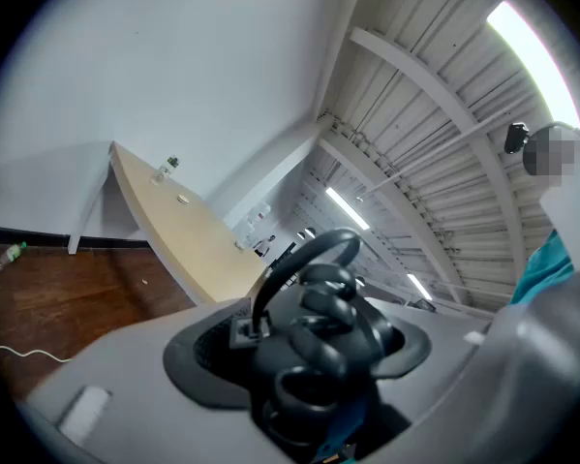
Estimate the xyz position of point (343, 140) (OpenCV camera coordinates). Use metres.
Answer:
(0.827, -1.430, 1.988)

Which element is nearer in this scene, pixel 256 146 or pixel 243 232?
pixel 256 146

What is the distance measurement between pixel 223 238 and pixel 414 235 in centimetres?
271.2

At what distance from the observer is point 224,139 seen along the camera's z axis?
1016 mm

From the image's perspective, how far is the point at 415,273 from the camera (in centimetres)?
342.9

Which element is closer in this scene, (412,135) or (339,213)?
(412,135)

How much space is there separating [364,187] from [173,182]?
2973 mm

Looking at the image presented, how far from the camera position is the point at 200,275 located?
1.280ft

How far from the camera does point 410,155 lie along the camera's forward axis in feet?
4.694

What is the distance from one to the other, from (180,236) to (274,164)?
1.509m

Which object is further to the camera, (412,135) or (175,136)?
(412,135)

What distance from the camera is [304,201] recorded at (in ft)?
15.347

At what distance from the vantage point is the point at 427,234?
6.344ft

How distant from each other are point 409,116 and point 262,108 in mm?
1555

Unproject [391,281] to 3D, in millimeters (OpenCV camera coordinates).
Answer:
(3341, 1648, 4100)

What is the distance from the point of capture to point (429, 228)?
1.949 meters

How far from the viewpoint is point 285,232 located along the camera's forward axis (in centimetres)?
473.7
